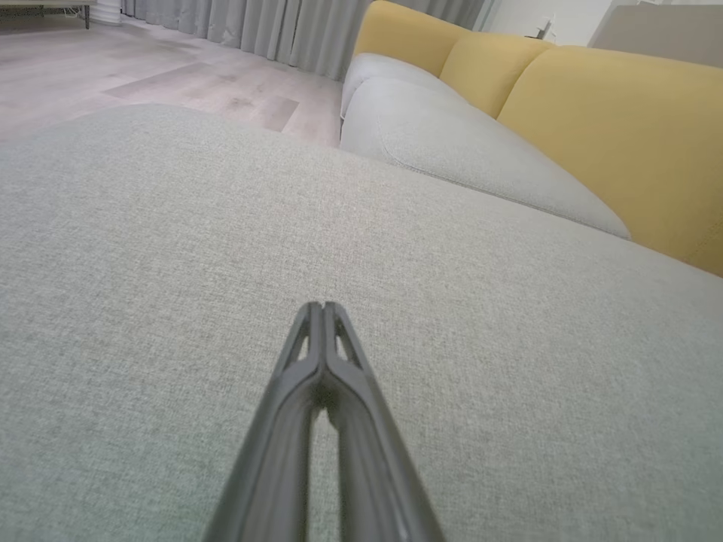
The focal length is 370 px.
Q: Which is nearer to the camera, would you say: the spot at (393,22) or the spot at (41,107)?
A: The spot at (41,107) is nearer the lens.
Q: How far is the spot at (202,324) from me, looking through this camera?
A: Roughly 169 millimetres from the viewpoint.
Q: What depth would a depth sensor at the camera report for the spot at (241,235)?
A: The camera is 227 millimetres from the spot at (241,235).
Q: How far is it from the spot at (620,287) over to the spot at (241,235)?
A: About 326 millimetres apart.
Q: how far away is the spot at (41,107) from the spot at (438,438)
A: Looks like 1581 millimetres.
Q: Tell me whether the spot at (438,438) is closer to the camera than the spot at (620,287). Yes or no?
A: yes
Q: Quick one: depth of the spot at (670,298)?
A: It's about 365 millimetres away.
